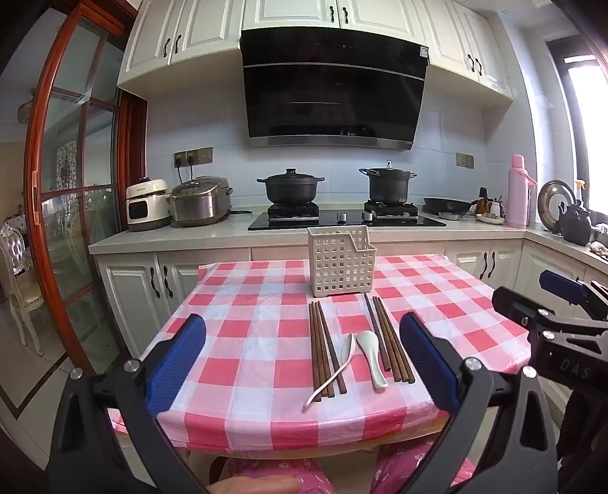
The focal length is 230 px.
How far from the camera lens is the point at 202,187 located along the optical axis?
0.92 metres

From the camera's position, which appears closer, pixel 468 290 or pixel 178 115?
pixel 468 290

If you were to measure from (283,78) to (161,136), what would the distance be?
0.84 metres

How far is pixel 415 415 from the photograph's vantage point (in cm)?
22.3

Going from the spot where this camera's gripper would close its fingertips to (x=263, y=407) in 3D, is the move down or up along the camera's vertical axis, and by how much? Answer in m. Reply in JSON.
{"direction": "down", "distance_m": 0.162}

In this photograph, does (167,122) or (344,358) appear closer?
(344,358)

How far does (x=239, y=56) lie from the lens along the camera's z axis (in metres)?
0.81

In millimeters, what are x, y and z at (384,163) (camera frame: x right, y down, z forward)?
(482, -514, 1274)

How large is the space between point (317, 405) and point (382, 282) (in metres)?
0.41

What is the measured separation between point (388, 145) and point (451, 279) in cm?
88.5

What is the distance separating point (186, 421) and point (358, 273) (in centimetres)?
44.4

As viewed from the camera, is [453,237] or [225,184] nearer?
[453,237]

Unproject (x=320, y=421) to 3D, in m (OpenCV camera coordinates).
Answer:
(0.021, 0.202, 0.223)

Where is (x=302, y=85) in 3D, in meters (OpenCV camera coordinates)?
(-0.005, -0.773, 0.907)

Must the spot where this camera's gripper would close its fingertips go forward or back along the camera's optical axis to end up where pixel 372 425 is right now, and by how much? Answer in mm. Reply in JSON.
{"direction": "forward", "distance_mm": 91}

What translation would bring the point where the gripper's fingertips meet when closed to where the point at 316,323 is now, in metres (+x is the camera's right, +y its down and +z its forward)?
(0.024, 0.101, 0.289)

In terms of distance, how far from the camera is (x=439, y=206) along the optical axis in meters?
1.13

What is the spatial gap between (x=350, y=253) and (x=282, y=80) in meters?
0.91

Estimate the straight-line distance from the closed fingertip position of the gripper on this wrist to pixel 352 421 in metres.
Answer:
0.20

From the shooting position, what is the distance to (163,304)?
82.7 cm

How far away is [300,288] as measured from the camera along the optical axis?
1.895 feet

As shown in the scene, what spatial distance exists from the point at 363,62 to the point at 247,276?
106.3 cm

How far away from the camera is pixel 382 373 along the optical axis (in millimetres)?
283

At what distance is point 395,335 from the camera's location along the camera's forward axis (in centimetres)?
36.5

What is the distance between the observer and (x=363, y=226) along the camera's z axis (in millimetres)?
567

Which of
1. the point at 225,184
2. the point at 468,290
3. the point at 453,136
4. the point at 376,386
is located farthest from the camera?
the point at 453,136

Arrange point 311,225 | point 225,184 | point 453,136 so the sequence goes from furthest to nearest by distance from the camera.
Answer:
point 453,136, point 225,184, point 311,225
